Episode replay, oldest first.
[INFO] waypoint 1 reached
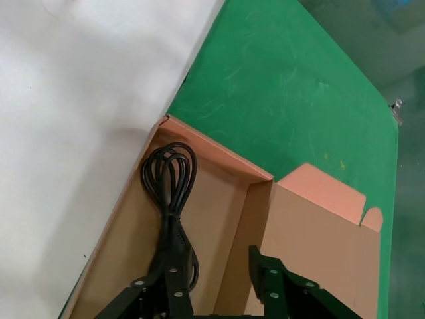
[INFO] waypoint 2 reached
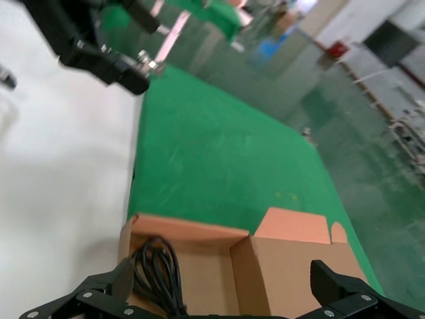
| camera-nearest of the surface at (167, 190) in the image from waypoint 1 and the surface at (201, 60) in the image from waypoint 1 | the surface at (167, 190) in the image from waypoint 1 |
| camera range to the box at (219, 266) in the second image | 383 mm |
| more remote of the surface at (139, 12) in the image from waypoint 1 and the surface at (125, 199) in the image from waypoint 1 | the surface at (139, 12) in the image from waypoint 1 |
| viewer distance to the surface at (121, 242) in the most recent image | 306 mm |
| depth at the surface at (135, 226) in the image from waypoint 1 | 306 mm |
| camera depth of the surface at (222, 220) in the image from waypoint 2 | 442 mm |
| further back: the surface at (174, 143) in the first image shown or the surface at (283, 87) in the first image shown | the surface at (283, 87) in the first image shown |
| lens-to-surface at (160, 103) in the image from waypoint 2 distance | 540 mm |
